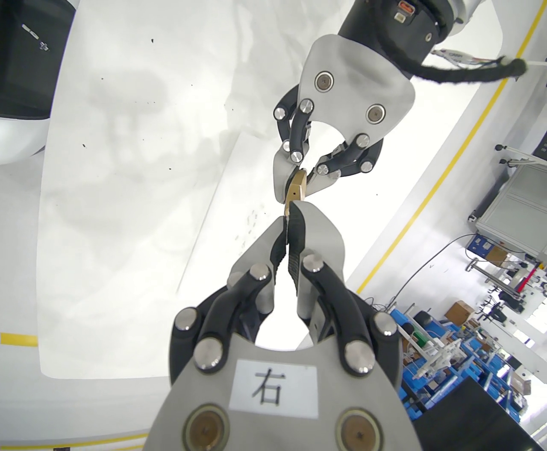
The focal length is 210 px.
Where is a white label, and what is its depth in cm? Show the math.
Location: (265, 387)
Edges: (233, 385), (317, 393)
Apparent span = √((317 − 233)² + (393 − 385)²) = 84 px
Physical span ≈ 2.4 cm
Distance = focal length × physical span / apparent span = 210 × 2.4 / 84 = 6.0 cm
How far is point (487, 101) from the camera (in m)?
1.642
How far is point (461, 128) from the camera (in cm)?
166.5
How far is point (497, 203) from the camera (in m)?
2.457
